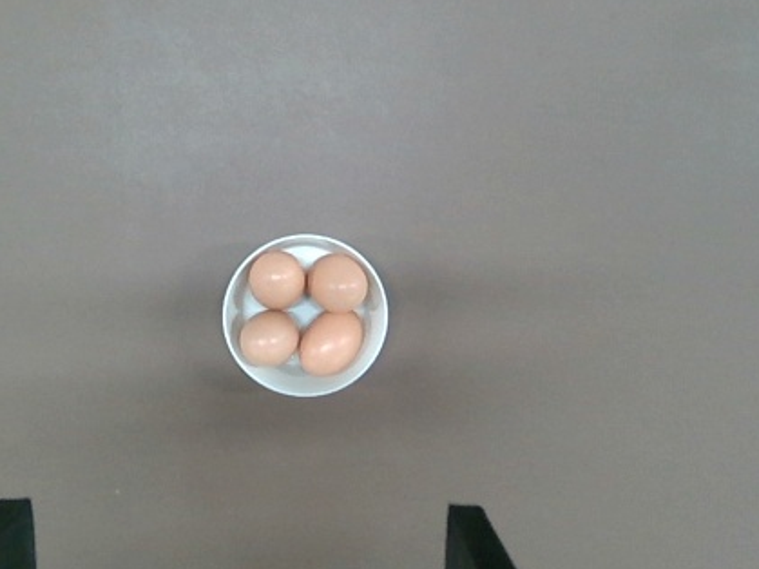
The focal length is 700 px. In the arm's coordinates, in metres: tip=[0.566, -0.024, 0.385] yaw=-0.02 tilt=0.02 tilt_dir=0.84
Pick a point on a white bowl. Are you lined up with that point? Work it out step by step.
White bowl: at (290, 379)
Where the gripper would land: (267, 298)
Gap right in the image ≈ 0.016 m
Gap up in the image ≈ -0.063 m
Image right, in the arm's axes = (cos(yaw), sin(yaw)) = (cos(-0.02), sin(-0.02)) = (1.000, -0.020)
Image up, in the arm's axes = (-sin(yaw), cos(yaw)) = (0.020, 1.000)
Move = gap right * image right + gap up * image up = 0.016 * (1.000, -0.020) + (-0.063) * (0.020, 1.000) = (0.015, -0.063) m
Goal = tip + move = (0.566, -0.024) + (0.015, -0.063) = (0.581, -0.087) m
Distance to move = sqrt(0.015^2 + (-0.063)^2) = 0.065 m
Lined up (within 0.02 m)? 0.065 >= 0.02, so no
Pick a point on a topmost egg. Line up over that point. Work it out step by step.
Topmost egg: at (278, 274)
Where the gripper would land: (267, 298)
Gap right in the image ≈ 0.009 m
Gap up in the image ≈ 0.018 m
Image right, in the arm's axes = (cos(yaw), sin(yaw)) = (cos(-0.02), sin(-0.02)) = (1.000, -0.020)
Image up, in the arm's axes = (-sin(yaw), cos(yaw)) = (0.020, 1.000)
Move = gap right * image right + gap up * image up = 0.009 * (1.000, -0.020) + 0.018 * (0.020, 1.000) = (0.009, 0.018) m
Goal = tip + move = (0.566, -0.024) + (0.009, 0.018) = (0.575, -0.006) m
Distance to move = sqrt(0.009^2 + 0.018^2) = 0.02012 m
Lined up before moving (within 0.02 m)? 0.02012 >= 0.02, so no
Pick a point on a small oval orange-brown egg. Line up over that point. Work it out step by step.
Small oval orange-brown egg: at (330, 343)
Where the gripper would land: (267, 298)
Gap right in the image ≈ 0.046 m
Gap up in the image ≈ -0.033 m
Image right, in the arm's axes = (cos(yaw), sin(yaw)) = (cos(-0.02), sin(-0.02)) = (1.000, -0.020)
Image up, in the arm's axes = (-sin(yaw), cos(yaw)) = (0.020, 1.000)
Move = gap right * image right + gap up * image up = 0.046 * (1.000, -0.020) + (-0.033) * (0.020, 1.000) = (0.045, -0.034) m
Goal = tip + move = (0.566, -0.024) + (0.045, -0.034) = (0.611, -0.058) m
Distance to move = sqrt(0.045^2 + (-0.034)^2) = 0.056 m
Lined up before moving (within 0.02 m)? 0.056 >= 0.02, so no
